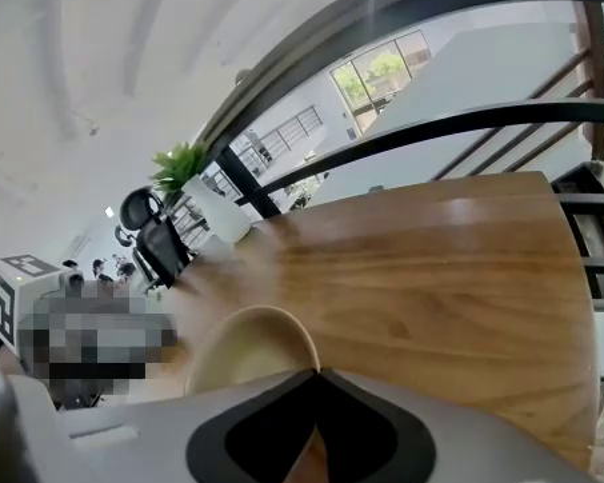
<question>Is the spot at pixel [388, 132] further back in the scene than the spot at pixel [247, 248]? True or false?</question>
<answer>False.</answer>
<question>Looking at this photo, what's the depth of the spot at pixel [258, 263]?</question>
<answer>38.8 centimeters.</answer>
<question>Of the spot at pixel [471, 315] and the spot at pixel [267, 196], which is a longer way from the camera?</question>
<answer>The spot at pixel [267, 196].</answer>
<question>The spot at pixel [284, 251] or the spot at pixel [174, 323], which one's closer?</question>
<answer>The spot at pixel [284, 251].</answer>
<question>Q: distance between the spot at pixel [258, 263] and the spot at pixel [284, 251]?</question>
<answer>6.7 centimeters.</answer>
